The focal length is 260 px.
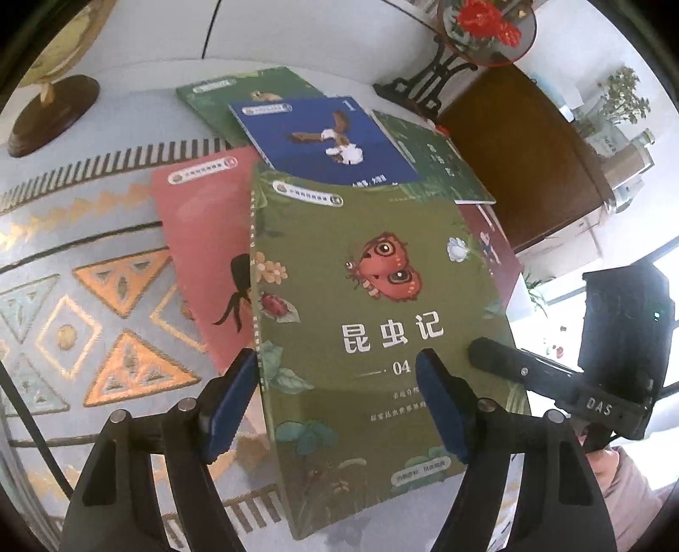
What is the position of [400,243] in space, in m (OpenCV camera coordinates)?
(0.046, -0.029, 0.182)

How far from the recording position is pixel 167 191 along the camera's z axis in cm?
15.2

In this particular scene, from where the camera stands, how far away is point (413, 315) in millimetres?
161

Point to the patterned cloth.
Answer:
[85,306]

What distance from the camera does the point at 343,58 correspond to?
315mm

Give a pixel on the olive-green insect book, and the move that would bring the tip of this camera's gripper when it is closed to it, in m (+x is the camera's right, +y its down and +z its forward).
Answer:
[382,323], offset (0.028, -0.011, 0.025)

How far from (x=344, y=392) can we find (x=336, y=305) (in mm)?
50

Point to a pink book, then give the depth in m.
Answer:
(200, 238), 0.155 m

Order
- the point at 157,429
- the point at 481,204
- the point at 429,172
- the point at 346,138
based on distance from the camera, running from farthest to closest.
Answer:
1. the point at 481,204
2. the point at 429,172
3. the point at 346,138
4. the point at 157,429

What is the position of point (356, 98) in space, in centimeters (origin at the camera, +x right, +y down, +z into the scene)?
(3.2, -29.4, 33.9)

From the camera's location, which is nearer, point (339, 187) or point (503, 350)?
point (503, 350)

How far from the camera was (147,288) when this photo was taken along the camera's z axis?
0.14 m

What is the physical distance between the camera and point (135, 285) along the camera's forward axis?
0.13m

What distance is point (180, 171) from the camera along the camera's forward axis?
16.0 centimetres

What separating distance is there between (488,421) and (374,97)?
47.9 centimetres

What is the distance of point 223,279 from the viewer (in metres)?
0.15

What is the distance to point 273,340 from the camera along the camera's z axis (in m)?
0.12

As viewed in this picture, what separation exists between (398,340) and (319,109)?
0.810ft

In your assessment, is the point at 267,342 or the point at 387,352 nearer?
the point at 267,342

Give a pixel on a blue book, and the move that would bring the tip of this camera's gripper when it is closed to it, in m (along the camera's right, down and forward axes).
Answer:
[323, 140], offset (-0.012, -0.169, 0.090)

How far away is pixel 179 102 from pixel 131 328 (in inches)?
9.17
